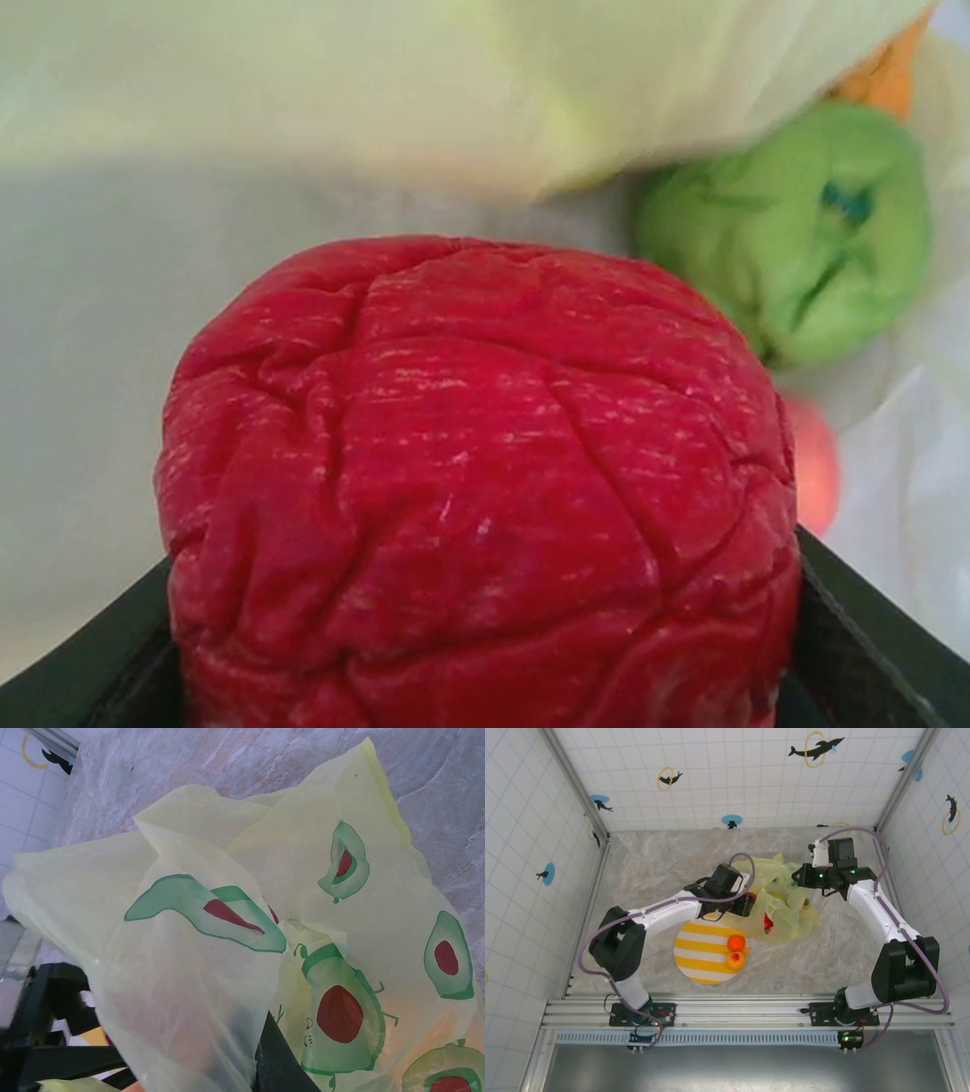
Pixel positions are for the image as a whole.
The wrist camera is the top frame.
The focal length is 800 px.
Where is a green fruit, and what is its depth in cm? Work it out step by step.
Location: (783, 230)
Endpoints: (753, 146), (846, 354)
Apparent span = √((846 - 753)² + (354 - 146)²) = 228 px
True span ≈ 5.4 cm
Distance = focal length · true span / apparent span = 800 · 5.4 / 228 = 18.9 cm
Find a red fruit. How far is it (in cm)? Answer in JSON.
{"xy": [478, 478], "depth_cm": 6.6}
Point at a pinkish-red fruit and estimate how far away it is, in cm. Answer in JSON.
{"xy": [816, 462], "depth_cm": 19.0}
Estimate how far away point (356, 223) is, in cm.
20.1
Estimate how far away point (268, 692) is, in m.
0.061
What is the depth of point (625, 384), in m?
0.073
